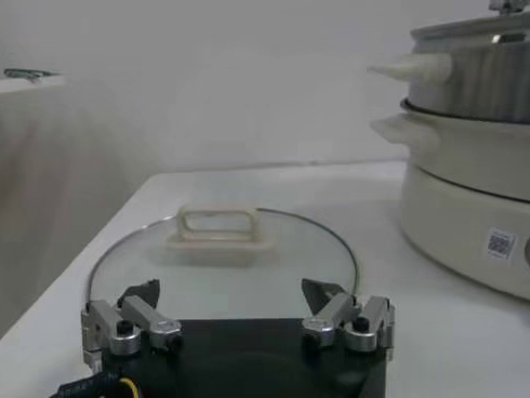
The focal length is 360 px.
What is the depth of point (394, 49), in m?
0.613
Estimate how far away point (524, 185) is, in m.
0.259
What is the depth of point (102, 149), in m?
0.748
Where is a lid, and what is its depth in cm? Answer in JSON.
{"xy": [229, 260], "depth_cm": 39.6}
